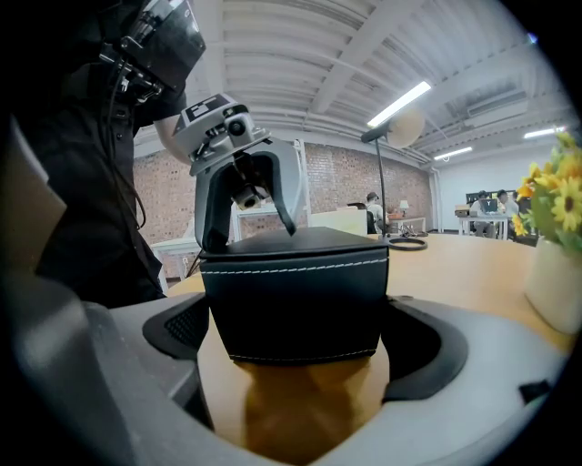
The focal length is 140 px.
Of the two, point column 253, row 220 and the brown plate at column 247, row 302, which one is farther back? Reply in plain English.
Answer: I can't find the brown plate in this picture.
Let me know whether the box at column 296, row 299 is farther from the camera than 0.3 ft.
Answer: no
